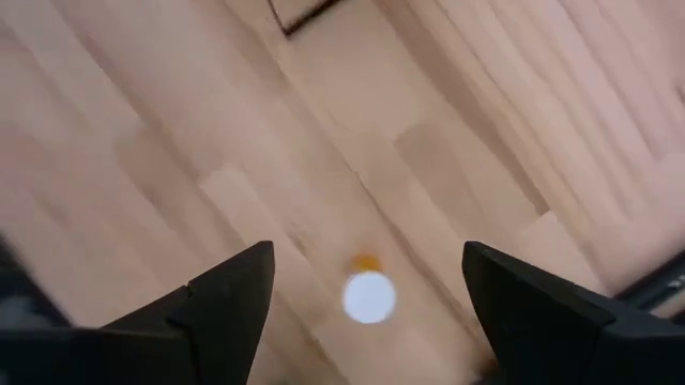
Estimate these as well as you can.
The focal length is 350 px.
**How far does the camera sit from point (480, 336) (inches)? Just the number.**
14.5

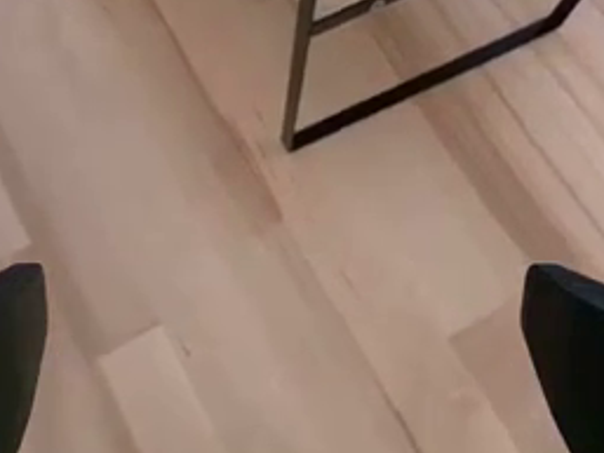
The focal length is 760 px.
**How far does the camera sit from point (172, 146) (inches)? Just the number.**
18.4

